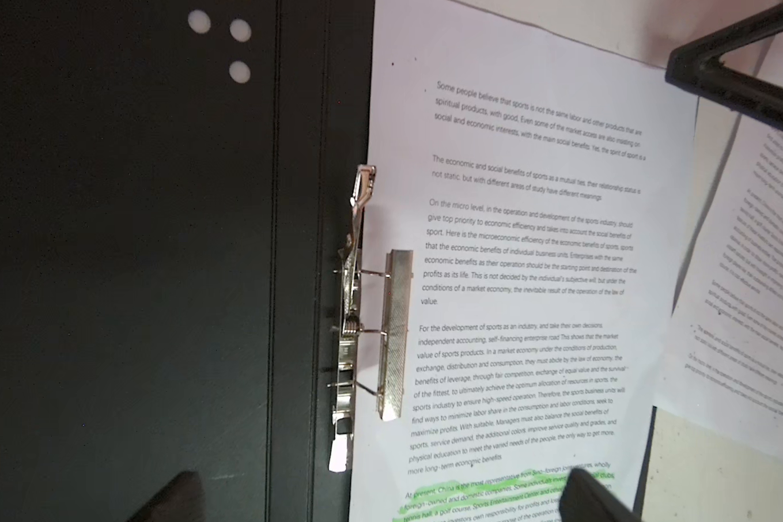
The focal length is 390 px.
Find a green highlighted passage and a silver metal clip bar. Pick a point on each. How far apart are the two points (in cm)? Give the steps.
Green highlighted passage: at (435, 500), depth ≈ 21.1 cm
Silver metal clip bar: at (400, 258), depth ≈ 16.1 cm
Gap across the image ≈ 12.3 cm
Depth gap = 21.1 − 16.1 = 5.0 cm
Total distance = √(gap across the image² + depth gap²) = √(12.3² + 5.0²) = 13.3 cm
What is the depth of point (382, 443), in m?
0.194
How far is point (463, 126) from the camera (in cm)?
18.9
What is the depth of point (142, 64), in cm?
14.5
